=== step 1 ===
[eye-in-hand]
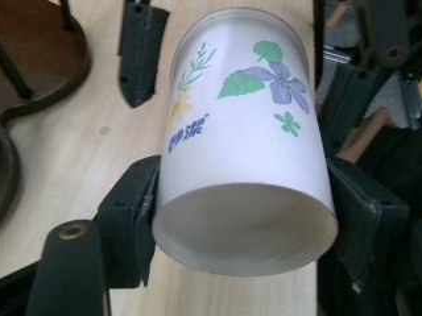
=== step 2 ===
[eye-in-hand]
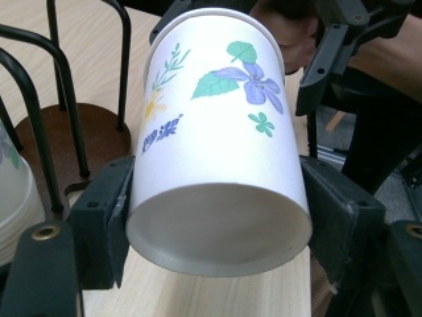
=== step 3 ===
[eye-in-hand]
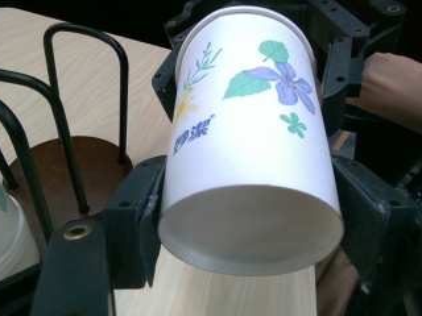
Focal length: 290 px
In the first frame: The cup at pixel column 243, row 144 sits 66 mm from the camera.
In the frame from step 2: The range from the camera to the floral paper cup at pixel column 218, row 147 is 66 mm.
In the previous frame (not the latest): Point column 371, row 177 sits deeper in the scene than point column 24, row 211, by 304 mm.
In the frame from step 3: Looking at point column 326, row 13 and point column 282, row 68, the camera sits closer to point column 282, row 68.
